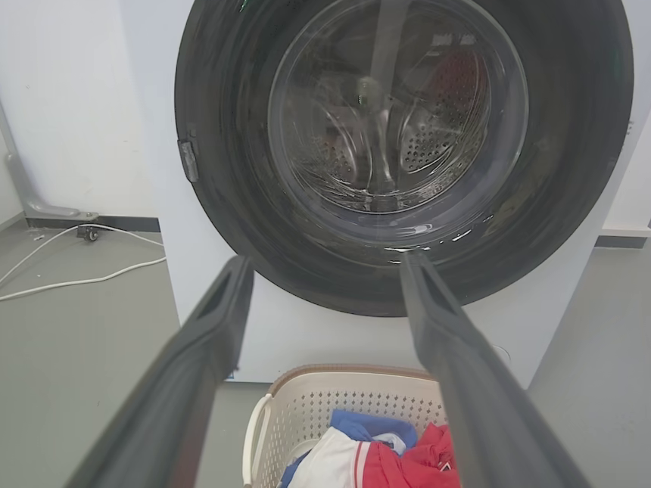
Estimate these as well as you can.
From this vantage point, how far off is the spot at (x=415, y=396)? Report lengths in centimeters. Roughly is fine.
I'd say 55 cm.
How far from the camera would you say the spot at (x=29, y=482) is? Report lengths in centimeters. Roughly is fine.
Around 55 cm.
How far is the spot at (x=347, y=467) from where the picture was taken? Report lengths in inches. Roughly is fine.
Its depth is about 19 in.
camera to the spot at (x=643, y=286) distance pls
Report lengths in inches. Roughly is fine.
The spot at (x=643, y=286) sits about 39 in away.
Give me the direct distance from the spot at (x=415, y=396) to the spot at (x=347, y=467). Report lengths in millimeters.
Looks like 146 mm.
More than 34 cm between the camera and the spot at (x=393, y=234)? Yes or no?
yes
